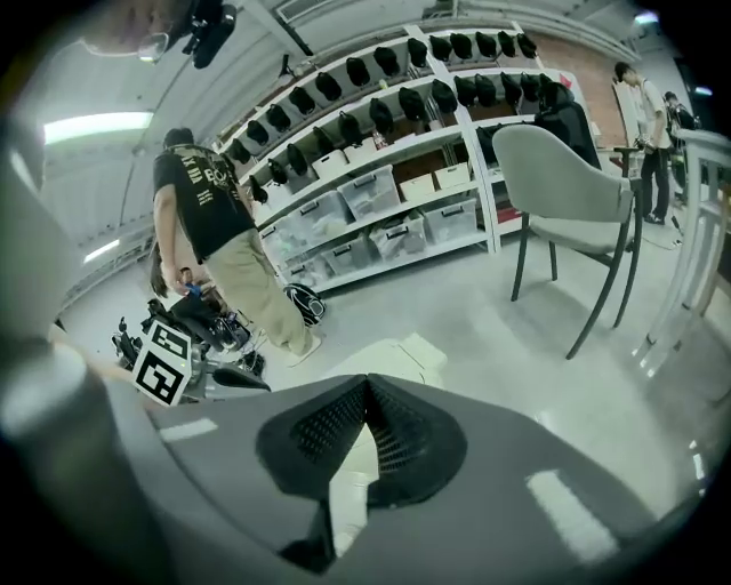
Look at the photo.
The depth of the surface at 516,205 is 46.7 cm.
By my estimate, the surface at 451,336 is 80.5 cm from the camera.
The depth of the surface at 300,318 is 107.4 cm.
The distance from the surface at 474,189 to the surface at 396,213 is 61.6 cm.
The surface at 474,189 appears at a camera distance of 104.4 cm.
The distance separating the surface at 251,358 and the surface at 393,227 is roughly 147.4 cm.
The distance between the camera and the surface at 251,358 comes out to 115.5 cm.
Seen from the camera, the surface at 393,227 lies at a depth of 121.8 cm.
